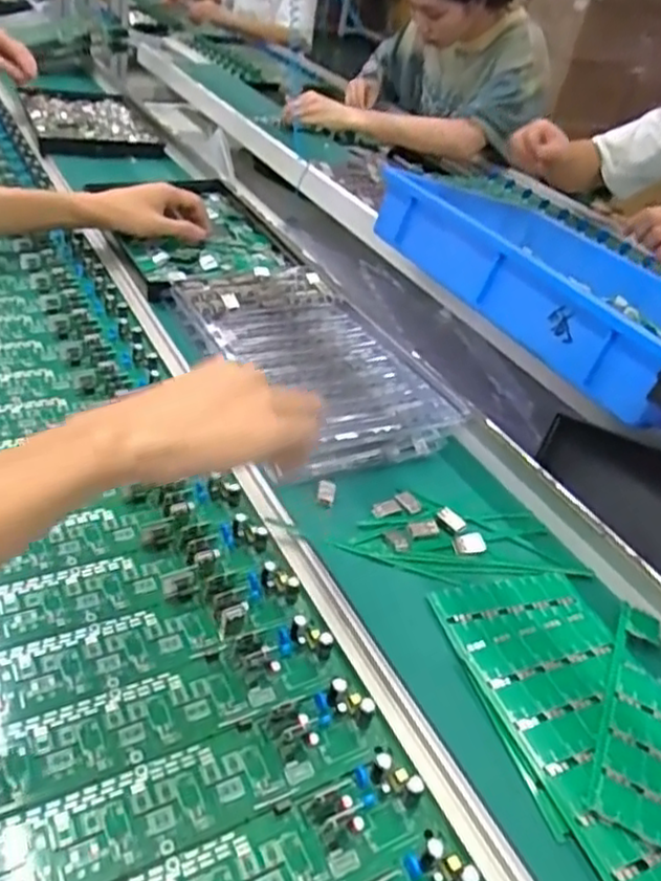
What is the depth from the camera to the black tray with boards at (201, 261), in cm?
90.0
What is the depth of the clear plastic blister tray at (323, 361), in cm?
69.4
